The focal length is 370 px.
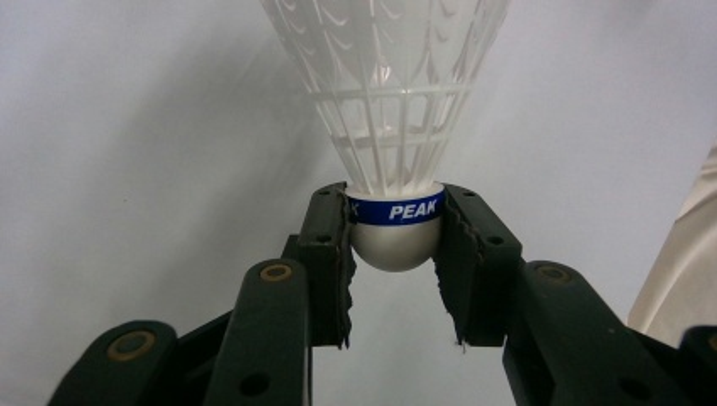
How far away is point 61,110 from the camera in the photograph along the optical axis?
132 mm

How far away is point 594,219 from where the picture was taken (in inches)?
7.29

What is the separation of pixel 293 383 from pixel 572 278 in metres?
0.06

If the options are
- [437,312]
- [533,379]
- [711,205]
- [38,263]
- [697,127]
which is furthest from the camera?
[711,205]

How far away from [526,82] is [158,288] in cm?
18.4

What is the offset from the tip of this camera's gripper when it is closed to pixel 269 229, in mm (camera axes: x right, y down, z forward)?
(-46, 3, 37)

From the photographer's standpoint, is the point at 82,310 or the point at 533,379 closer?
the point at 533,379

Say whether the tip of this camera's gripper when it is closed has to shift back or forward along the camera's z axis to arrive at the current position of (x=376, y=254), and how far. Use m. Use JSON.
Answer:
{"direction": "back", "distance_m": 0.032}

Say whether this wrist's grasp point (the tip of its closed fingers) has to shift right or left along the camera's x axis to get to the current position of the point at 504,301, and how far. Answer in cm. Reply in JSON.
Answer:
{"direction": "right", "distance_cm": 2.0}

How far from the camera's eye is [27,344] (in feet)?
0.44

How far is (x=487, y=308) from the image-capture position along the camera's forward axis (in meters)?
0.07

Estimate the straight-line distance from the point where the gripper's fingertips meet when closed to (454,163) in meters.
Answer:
0.07

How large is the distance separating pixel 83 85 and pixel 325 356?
141 mm

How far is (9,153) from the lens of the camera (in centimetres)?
12.9

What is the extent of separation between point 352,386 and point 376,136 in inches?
5.19

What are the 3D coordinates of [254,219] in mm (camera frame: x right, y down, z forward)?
(-42, 6, 149)

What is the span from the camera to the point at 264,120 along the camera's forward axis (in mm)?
148

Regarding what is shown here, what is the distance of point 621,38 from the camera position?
0.18 meters

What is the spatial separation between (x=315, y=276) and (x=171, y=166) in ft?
0.32

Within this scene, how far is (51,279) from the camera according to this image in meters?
0.13

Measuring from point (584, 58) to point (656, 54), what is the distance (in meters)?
0.04

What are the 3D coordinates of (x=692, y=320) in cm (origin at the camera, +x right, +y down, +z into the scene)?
(19.8, 7.0, 21.7)

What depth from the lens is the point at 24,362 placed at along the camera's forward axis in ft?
0.44

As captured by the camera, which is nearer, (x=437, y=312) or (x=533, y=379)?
(x=533, y=379)

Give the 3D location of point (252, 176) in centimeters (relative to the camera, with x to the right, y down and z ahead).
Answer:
(-4.3, -1.1, 14.8)

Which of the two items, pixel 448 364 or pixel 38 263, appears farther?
pixel 448 364

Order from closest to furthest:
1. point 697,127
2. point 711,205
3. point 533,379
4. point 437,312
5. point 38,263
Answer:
point 533,379 → point 38,263 → point 437,312 → point 697,127 → point 711,205
